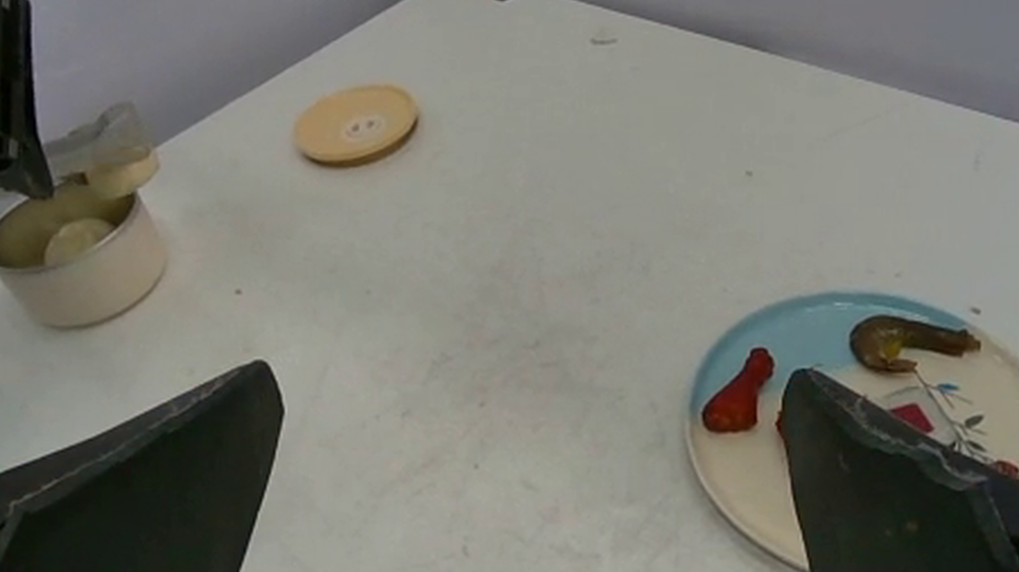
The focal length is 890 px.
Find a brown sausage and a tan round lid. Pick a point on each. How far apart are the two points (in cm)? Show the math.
Brown sausage: pixel (909, 340), depth ≈ 54.4 cm
Tan round lid: pixel (358, 123), depth ≈ 81.5 cm
Gap across the image ≈ 44.3 cm
Depth gap = 81.5 − 54.4 = 27.1 cm
Total distance = √(gap across the image² + depth gap²) = √(44.3² + 27.1²) = 51.9 cm
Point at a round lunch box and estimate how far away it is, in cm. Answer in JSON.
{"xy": [77, 267], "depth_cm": 63.5}
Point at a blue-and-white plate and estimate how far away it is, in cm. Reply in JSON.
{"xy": [805, 333], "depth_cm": 57.0}
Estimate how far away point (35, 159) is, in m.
0.485
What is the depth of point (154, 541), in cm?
10.5
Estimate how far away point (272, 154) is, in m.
0.815
